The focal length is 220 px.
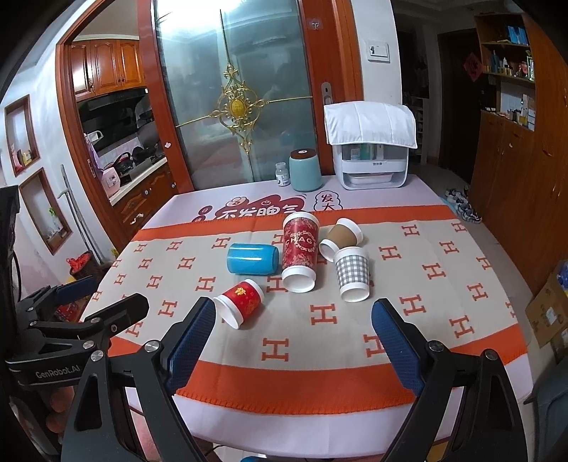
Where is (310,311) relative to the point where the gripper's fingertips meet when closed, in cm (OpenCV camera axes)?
(3.0, 9.0, 26.6)

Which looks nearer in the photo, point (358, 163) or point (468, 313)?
point (468, 313)

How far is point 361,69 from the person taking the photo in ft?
1.917

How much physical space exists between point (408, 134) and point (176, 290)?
0.808 meters

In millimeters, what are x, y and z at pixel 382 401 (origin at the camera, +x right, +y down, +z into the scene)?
(133, 236, 244)

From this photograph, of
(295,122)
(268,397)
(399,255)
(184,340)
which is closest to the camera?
(184,340)

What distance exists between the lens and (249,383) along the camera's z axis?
297 millimetres

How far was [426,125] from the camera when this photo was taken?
8.070 feet

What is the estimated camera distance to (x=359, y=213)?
0.622 meters

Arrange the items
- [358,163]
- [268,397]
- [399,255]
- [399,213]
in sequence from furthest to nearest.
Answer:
[358,163] > [399,213] > [399,255] > [268,397]

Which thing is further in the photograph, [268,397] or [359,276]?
[359,276]

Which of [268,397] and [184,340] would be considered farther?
[268,397]

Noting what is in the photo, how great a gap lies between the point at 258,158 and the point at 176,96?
1.635ft

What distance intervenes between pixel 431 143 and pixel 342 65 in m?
2.976

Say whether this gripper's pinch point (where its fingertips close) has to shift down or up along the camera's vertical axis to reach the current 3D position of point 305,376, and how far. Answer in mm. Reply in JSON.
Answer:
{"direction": "down", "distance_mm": 173}

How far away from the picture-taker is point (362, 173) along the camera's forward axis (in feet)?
2.225

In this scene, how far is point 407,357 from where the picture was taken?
0.072 meters

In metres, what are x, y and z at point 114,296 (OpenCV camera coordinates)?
(-0.534, 0.157, 0.473)

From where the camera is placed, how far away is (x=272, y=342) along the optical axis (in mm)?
356

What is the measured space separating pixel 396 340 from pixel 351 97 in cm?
84.2

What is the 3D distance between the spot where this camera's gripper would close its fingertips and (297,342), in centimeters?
25.9

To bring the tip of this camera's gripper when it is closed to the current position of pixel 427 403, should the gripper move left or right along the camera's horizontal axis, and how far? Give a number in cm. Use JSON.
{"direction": "right", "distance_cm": 4.2}

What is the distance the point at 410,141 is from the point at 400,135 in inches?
1.76

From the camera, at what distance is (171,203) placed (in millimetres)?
893

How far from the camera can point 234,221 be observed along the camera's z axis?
2.229 ft

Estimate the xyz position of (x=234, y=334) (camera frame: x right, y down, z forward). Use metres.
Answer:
(-0.111, 0.169, 0.374)

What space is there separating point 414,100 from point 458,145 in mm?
887
